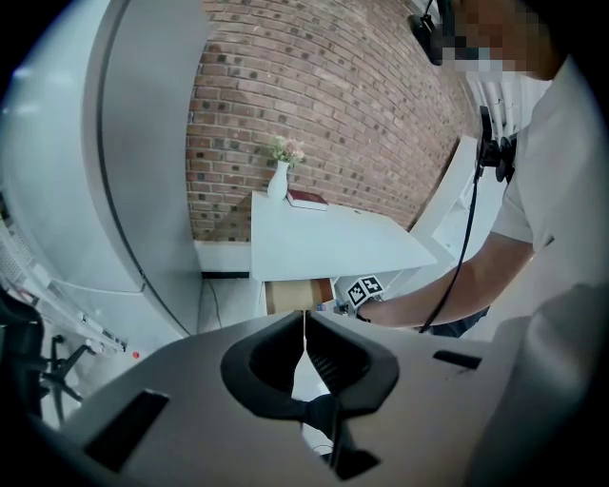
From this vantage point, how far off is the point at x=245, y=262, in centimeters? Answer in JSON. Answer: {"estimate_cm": 116.3}
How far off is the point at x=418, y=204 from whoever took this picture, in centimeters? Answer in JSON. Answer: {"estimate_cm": 156.2}
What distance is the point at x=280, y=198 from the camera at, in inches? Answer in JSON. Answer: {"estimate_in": 31.5}
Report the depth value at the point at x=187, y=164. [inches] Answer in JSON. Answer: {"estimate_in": 23.4}
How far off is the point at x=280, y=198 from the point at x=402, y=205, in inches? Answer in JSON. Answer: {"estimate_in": 55.7}
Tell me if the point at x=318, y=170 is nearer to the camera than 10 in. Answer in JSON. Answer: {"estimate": false}
